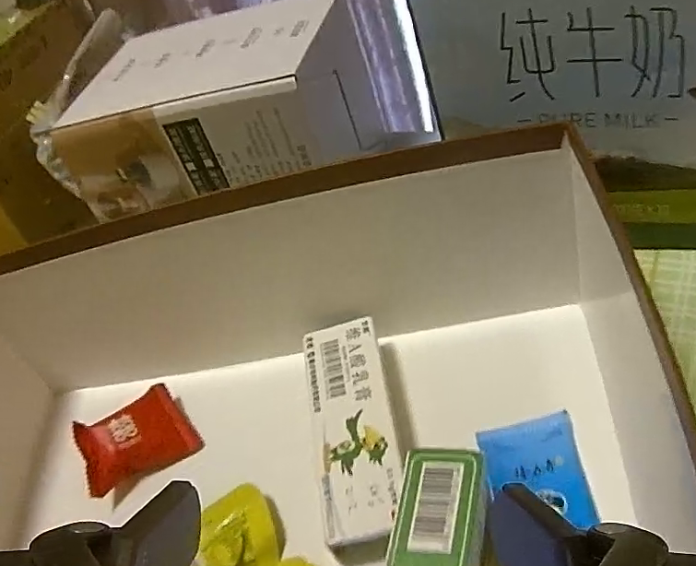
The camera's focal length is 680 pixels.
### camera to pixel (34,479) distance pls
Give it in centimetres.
Depth: 36.6 cm.

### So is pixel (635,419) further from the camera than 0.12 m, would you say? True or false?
true

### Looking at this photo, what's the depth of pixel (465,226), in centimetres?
I'd say 32.4 cm.

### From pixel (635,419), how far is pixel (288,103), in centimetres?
My estimate is 24.0 cm.

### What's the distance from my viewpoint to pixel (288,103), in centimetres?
Depth: 36.7 cm.

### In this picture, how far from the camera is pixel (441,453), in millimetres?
Roughly 255 mm from the viewpoint.

